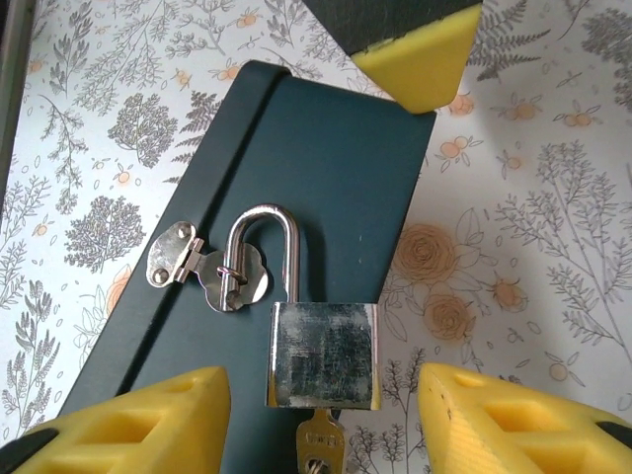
depth from camera for the padlock at column 323, row 364
Report lengths in mm. A rough figure will do. Number only.
98
